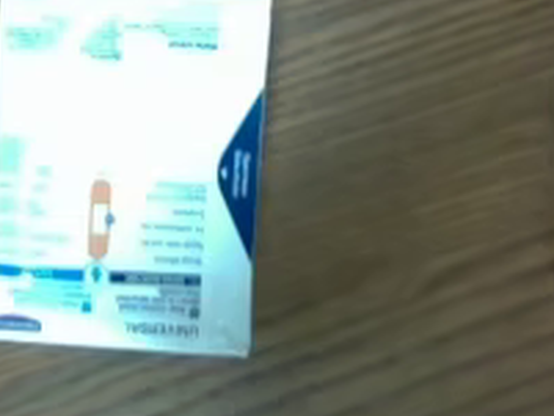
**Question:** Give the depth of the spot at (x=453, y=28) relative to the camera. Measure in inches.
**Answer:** 11.8in

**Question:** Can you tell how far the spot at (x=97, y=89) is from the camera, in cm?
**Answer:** 25.7cm

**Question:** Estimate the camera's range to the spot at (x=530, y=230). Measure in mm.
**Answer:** 309mm

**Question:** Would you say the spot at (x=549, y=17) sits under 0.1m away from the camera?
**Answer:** no

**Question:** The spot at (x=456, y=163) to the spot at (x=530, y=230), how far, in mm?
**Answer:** 32mm

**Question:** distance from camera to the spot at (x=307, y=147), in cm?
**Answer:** 30.1cm

